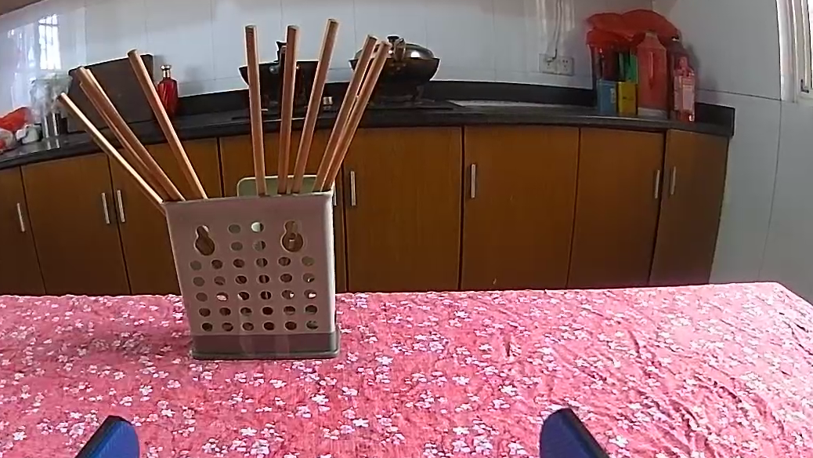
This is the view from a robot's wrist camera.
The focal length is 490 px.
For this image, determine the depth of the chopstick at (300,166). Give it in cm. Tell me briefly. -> Along the camera's viewing axis, the chopstick at (300,166) is 33.9 centimetres out.
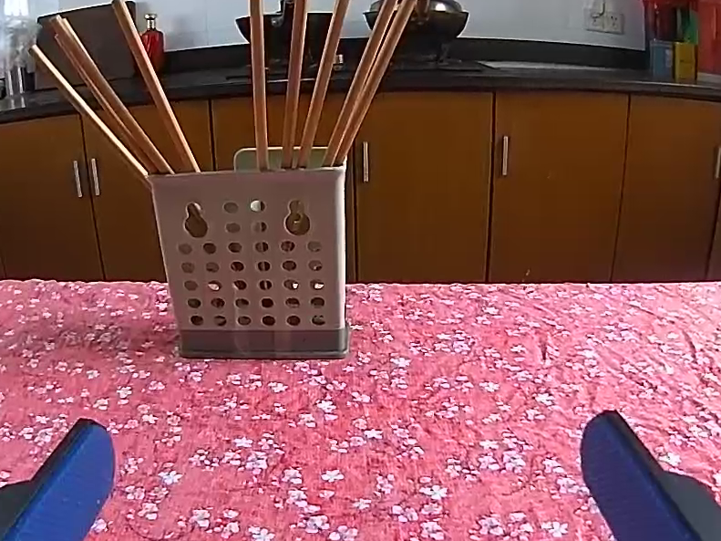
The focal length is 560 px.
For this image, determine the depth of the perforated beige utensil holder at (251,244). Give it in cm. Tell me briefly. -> Along the camera's viewing axis, the perforated beige utensil holder at (251,244) is 37.3 centimetres out.
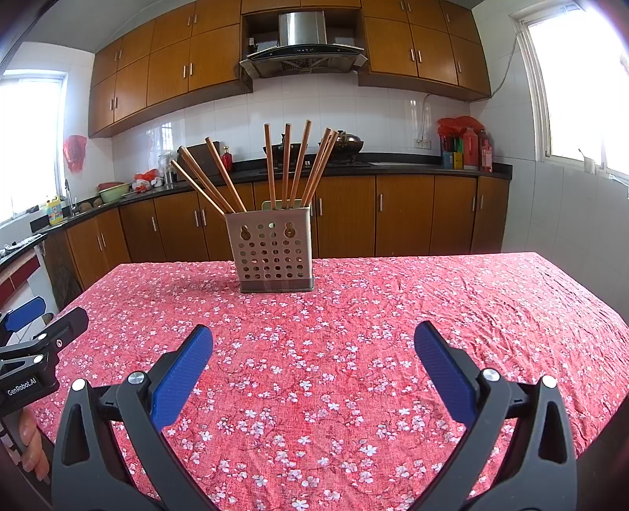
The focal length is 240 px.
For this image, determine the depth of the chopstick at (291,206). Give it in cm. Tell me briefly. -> Along the camera's viewing axis, the chopstick at (291,206) is 34.4 centimetres out.
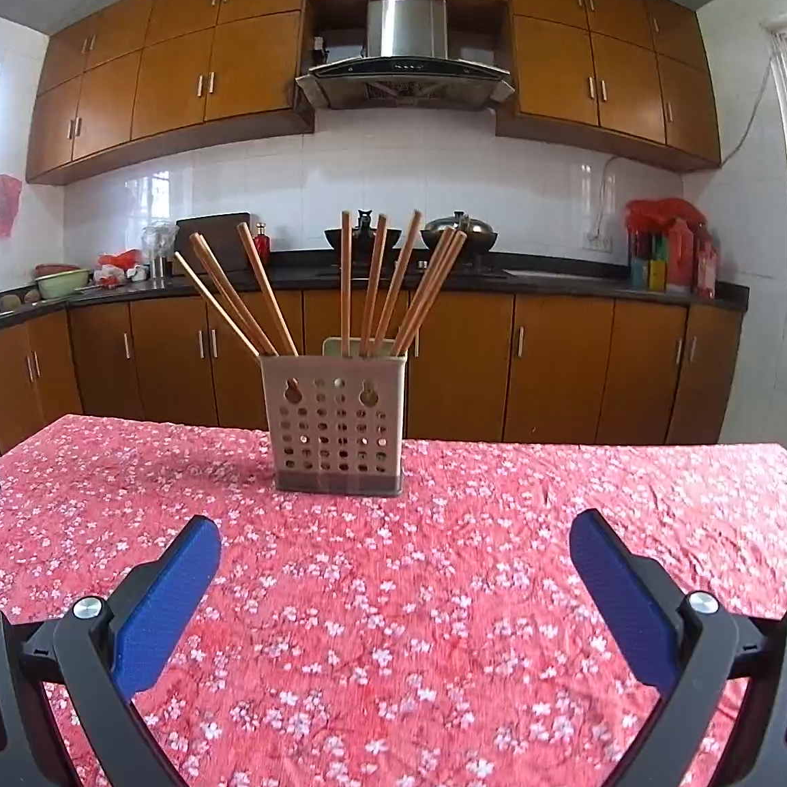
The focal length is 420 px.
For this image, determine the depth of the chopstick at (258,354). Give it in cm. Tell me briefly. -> Along the camera's viewing axis, the chopstick at (258,354) is 36.0 centimetres out.
